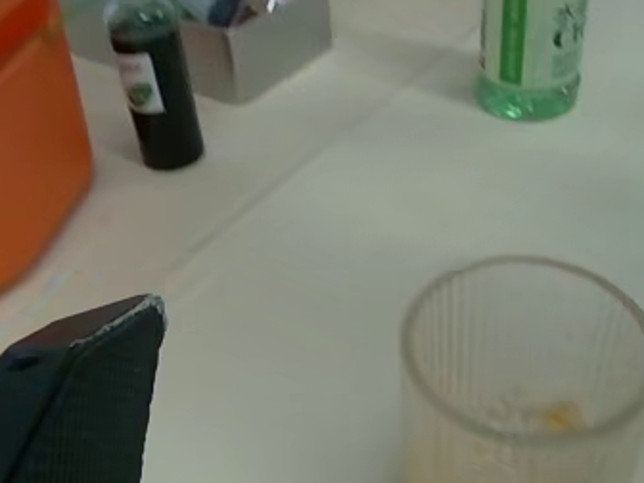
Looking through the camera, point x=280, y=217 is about forty-one centimetres away.
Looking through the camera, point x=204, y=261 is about thirty-nine centimetres away.
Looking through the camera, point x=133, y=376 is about nine centimetres away.
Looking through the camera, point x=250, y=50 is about forty-nine centimetres away.
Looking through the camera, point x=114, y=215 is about forty-three centimetres away.
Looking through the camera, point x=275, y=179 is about forty-four centimetres away.
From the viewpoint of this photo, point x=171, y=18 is forty-one centimetres away.
